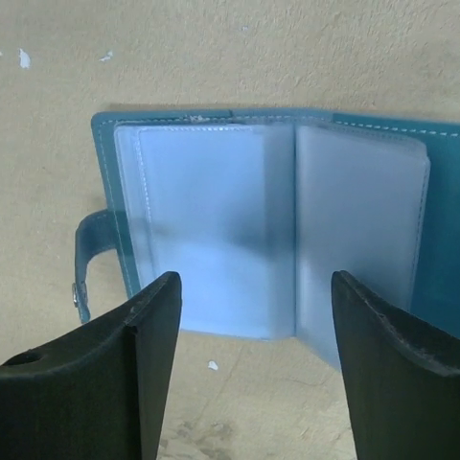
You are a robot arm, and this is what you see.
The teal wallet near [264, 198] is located 3 cm from the end effector's fingertips.
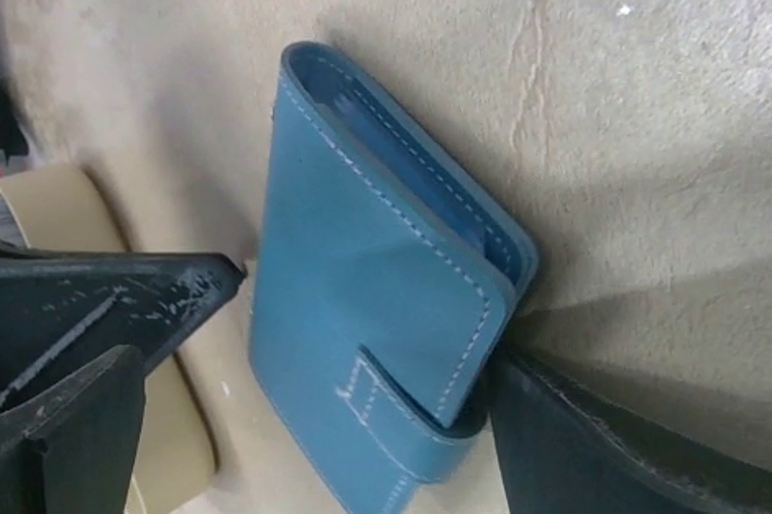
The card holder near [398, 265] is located 3 cm from the end effector's fingertips.
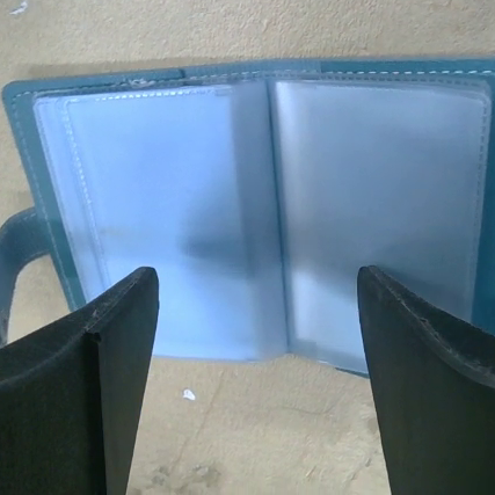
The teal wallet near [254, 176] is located 3 cm from the end effector's fingertips.
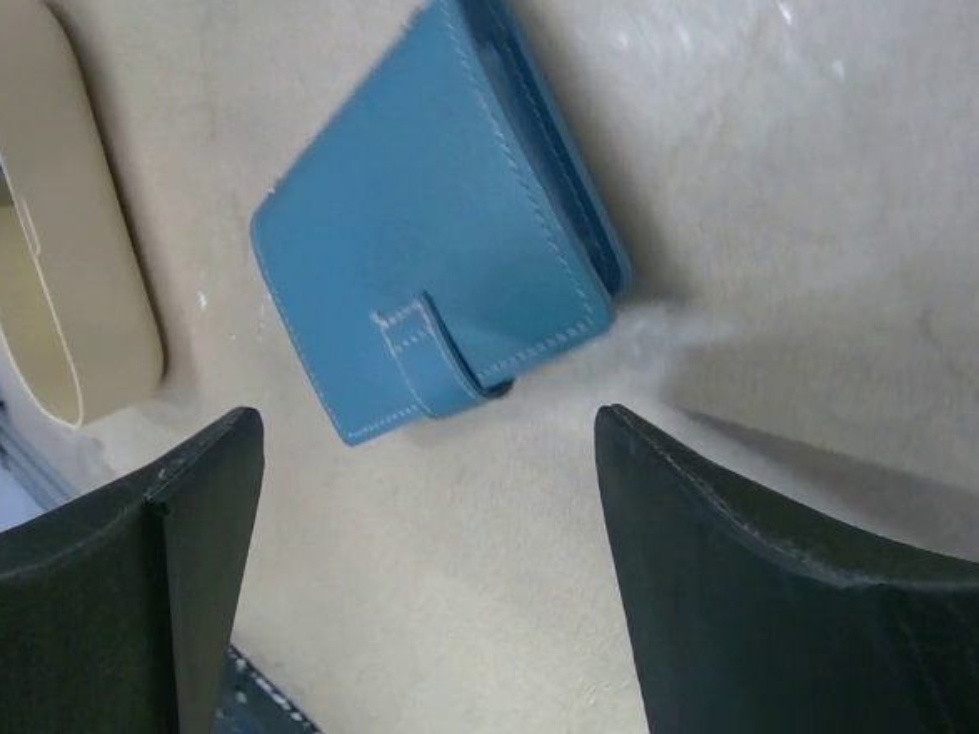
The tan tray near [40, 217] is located 21 cm from the end effector's fingertips.
